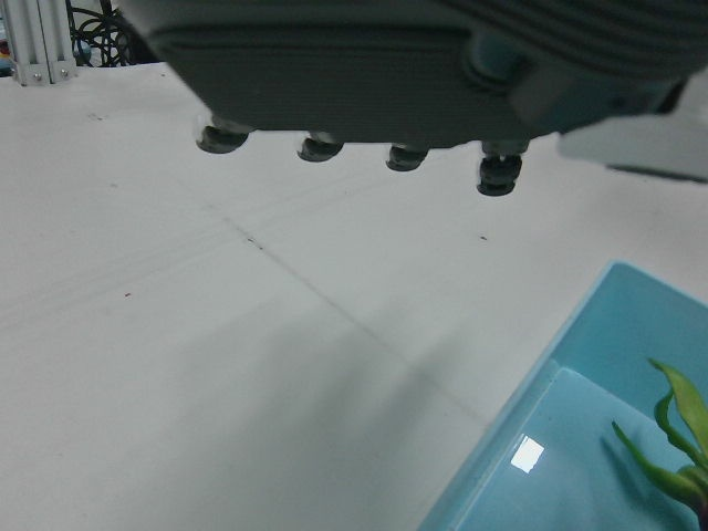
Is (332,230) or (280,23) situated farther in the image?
(332,230)

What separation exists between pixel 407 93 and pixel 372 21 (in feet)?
0.051

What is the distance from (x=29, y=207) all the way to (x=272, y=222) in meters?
0.216

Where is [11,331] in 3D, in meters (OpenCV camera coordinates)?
(-0.232, 0.046, 0.344)

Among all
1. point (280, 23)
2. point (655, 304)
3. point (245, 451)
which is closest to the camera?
point (280, 23)

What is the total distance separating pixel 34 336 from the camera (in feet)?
1.131

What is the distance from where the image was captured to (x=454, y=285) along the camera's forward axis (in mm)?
499

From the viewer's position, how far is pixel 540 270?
55.8 centimetres

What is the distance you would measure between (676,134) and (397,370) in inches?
12.14

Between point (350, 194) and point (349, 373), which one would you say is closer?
point (349, 373)

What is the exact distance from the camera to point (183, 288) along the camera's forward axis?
41.4 cm

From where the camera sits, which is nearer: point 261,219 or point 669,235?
point 261,219

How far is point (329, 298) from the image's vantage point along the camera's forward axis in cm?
44.3

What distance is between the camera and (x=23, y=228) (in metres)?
0.429

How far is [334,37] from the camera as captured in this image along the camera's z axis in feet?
0.269

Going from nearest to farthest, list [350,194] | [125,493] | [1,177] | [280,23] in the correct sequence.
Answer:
[280,23] → [125,493] → [1,177] → [350,194]

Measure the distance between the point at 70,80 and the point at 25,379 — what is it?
0.522m

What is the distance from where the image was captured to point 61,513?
26.1cm

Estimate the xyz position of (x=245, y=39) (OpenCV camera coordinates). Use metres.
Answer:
(-0.018, -0.036, 0.083)

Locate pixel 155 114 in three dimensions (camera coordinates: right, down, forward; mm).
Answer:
(-258, -192, 659)

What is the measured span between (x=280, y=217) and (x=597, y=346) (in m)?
0.319

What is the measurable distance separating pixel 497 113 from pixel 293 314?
339 mm

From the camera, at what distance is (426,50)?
8.3 cm
